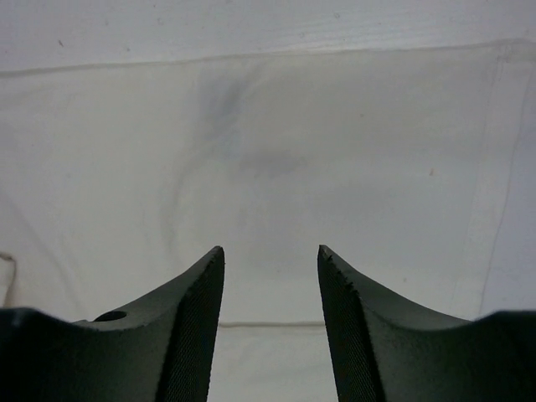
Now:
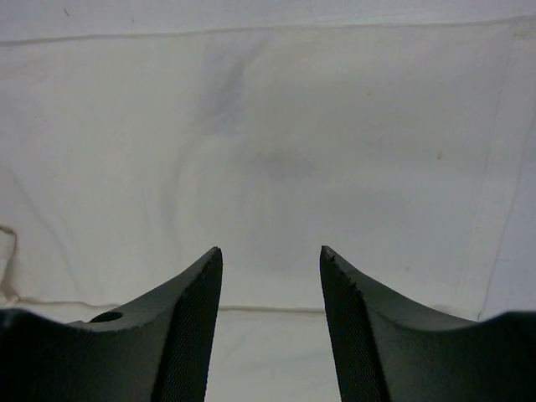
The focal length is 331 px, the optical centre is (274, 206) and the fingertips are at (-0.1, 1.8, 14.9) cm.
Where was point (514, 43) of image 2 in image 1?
[498, 65]
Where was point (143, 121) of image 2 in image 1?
[141, 143]
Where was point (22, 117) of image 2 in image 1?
[19, 145]
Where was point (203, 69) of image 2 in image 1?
[200, 93]
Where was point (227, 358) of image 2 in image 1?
[231, 374]
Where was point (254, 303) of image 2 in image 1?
[257, 318]
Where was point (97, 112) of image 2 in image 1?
[95, 137]
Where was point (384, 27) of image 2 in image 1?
[374, 51]
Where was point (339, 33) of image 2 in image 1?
[331, 57]
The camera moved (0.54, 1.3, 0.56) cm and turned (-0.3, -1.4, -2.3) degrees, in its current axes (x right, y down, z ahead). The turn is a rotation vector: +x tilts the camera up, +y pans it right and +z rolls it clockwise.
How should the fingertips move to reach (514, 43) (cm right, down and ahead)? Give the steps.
Match in image 1: (498, 65)
Lens distortion: small
Without the rotation = (498, 65) rotated by (0.3, 1.4, 2.3) degrees = (516, 70)
Shift in y = 70 - 43 = 27 px
Pixels from centre = 70 - 206 = -136 px
Depth = (focal length × move down - pixels from centre × move ahead) / shift = (331 × 1.3 - (-136) × 0.56) / 27 = (430.3 - (-76.16)) / 27 = 506.46 / 27 = 18.8 cm
Right of the camera ≈ 13.9 cm
Down from the camera ≈ -9.5 cm
Offset = (right, down, depth) - fingertips = (13.9, -9.5, 18.8) - (-0.1, 1.8, 14.9) = (14.0, -11.3, 3.9) cm
Between the fingers? no
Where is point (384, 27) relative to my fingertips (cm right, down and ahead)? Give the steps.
Match in image 1: (374, 51)
Lens distortion: small
Without the rotation = (374, 51) rotated by (0.3, 1.4, 2.3) degrees = (389, 52)
Shift in y = 52 - 27 = 25 px
Pixels from centre = 52 - 206 = -154 px
Depth = (focal length × move down - pixels from centre × move ahead) / shift = (331 × 1.3 - (-154) × 0.56) / 25 = (430.3 - (-86.24)) / 25 = 516.54 / 25 = 20.7 cm
Right of the camera ≈ 7.0 cm
Down from the camera ≈ -11.4 cm
Offset = (right, down, depth) - fingertips = (7.0, -11.4, 20.7) - (-0.1, 1.8, 14.9) = (7.1, -13.2, 5.8) cm
Between the fingers? no
